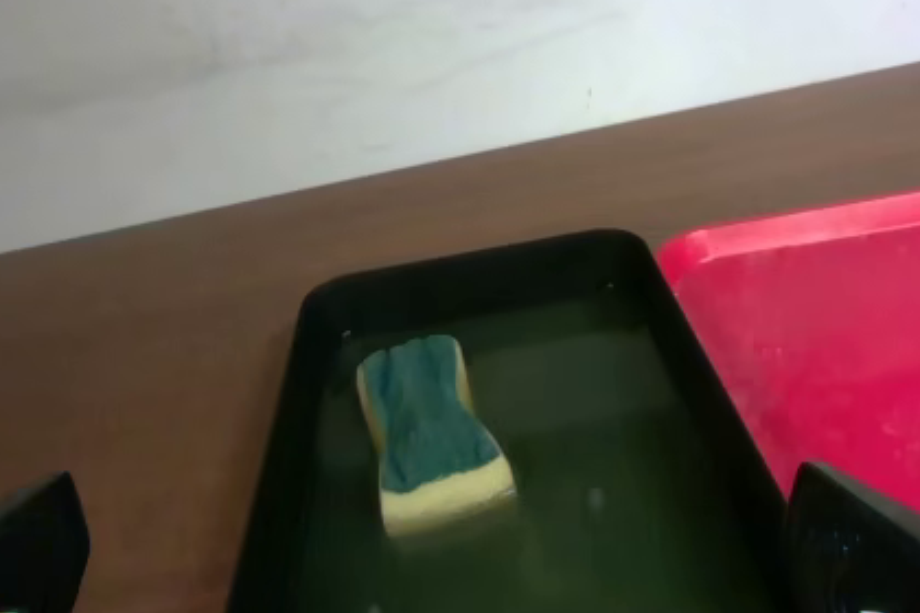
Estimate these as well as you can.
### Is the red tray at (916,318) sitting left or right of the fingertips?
right

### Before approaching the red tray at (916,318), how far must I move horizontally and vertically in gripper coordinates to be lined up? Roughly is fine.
right: 0.23 meters, down: 0.11 meters

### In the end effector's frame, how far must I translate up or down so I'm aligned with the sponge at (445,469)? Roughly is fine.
down: 0.13 meters

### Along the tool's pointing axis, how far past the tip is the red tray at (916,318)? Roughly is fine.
approximately 0.22 meters

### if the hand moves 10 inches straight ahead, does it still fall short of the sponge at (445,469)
no

